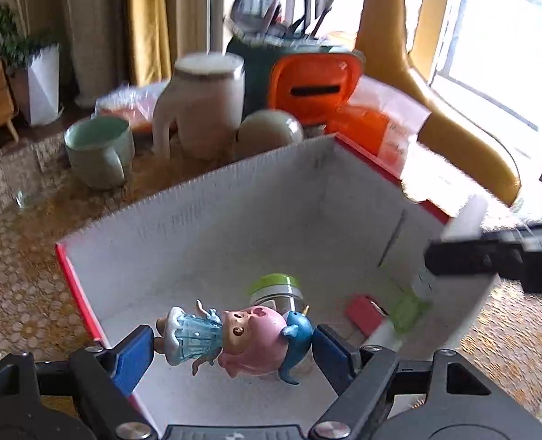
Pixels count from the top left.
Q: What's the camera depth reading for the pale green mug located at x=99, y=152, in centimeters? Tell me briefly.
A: 34.4 cm or so.
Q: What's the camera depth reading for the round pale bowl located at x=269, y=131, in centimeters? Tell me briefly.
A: 39.7 cm or so.
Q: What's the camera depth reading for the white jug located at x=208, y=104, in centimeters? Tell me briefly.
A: 39.3 cm or so.
